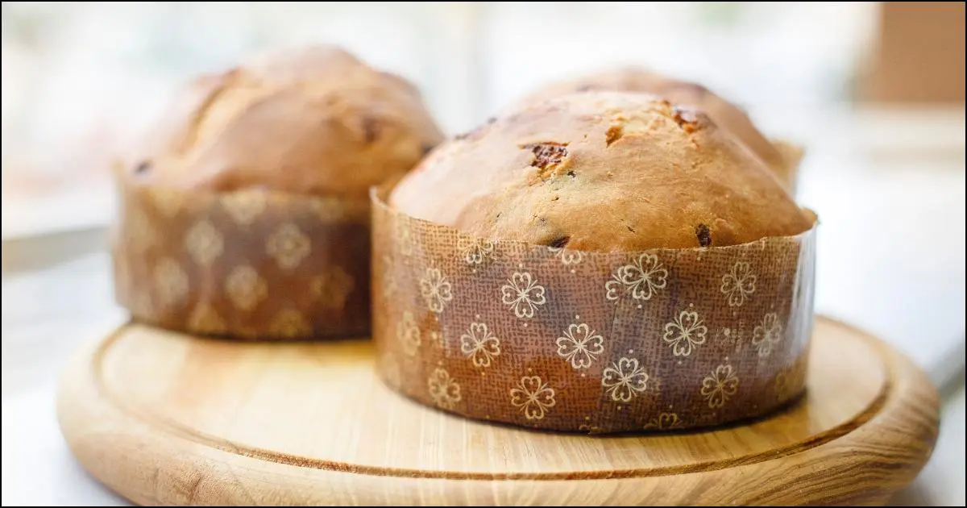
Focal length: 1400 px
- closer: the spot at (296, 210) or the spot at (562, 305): The spot at (562, 305).
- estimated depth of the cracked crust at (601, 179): 552 mm.
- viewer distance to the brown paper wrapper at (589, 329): 533 mm.
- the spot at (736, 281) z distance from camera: 537 mm.
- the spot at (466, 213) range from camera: 561 mm.
